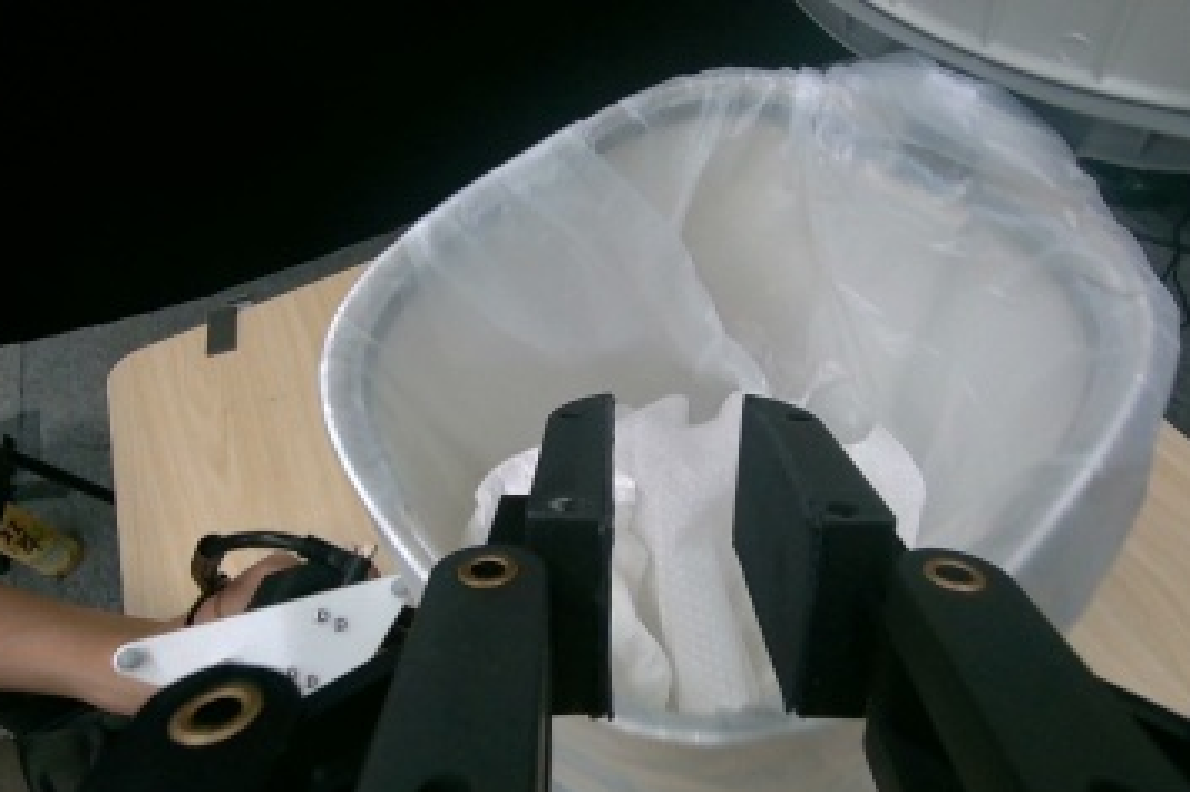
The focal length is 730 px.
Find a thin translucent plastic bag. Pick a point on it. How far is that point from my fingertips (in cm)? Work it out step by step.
Where the fingertips would meet: at (661, 443), depth ~ 11.2 cm
Thin translucent plastic bag: at (827, 242), depth ~ 26.1 cm
Forward = object depth - fingertip depth = 26.1 - 11.2 = 14.9 cm
Right of the fingertips ~ 7.1 cm
Down from the fingertips ~ -6.4 cm
Total distance = sqrt(forward**2 + right**2 + down**2) = sqrt(14.9**2 + 7.1**2 + (-6.4)**2) = 17.7 cm
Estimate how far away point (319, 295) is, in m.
0.561
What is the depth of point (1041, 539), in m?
0.150
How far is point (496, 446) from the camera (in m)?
0.259
